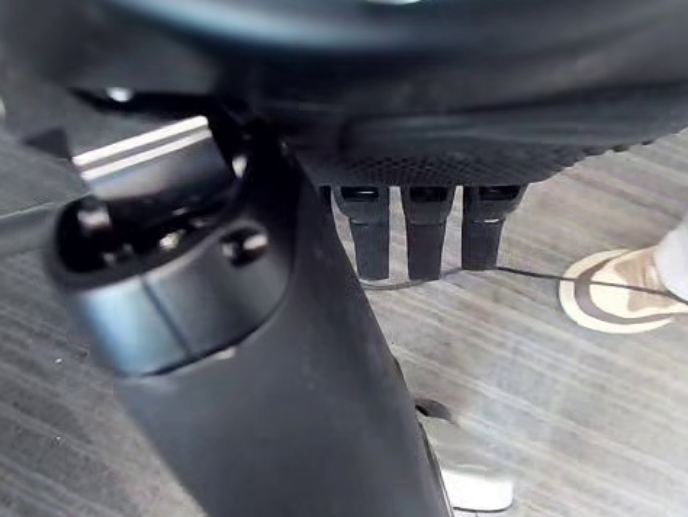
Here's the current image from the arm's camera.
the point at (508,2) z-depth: 0.044m
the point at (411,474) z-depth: 0.087m
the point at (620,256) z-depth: 0.547m
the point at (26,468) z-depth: 0.618m
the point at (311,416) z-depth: 0.065m
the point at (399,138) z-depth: 0.066m
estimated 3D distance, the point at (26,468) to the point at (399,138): 0.747m
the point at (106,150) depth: 0.054m
